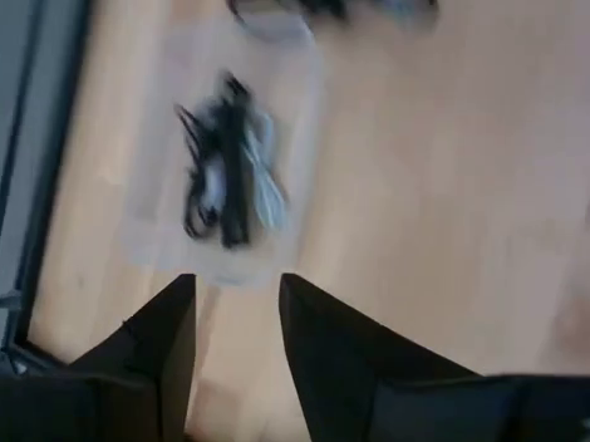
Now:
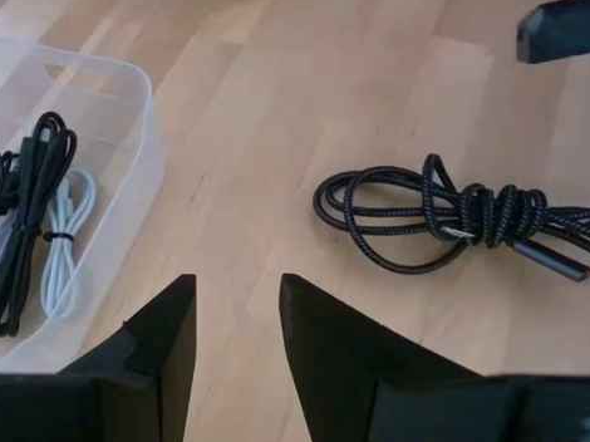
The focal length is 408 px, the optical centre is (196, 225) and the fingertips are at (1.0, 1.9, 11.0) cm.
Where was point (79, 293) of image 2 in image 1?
[286, 207]
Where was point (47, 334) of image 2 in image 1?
[271, 241]
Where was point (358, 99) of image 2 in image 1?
out of view
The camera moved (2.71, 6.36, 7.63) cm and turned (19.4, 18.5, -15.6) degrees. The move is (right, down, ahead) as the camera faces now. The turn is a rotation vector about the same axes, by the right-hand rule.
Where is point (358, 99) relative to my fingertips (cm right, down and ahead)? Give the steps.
In image 1: out of view, so can't triangulate
Estimated depth ~ 32.1 cm
Right of the camera = (x - centre x) * depth / focal length = (358 - 196) * 32.1 / 408 = 12.7 cm
Down from the camera = (y - centre y) * depth / focal length = (99 - 225) * 32.1 / 408 = -9.9 cm
Offset = (right, down, depth) - fingertips = (12.7, -9.9, 32.1) - (1.0, 1.9, 11.0) = (11.7, -11.8, 21.1) cm
If I closed now, would that point be between the fingertips? no
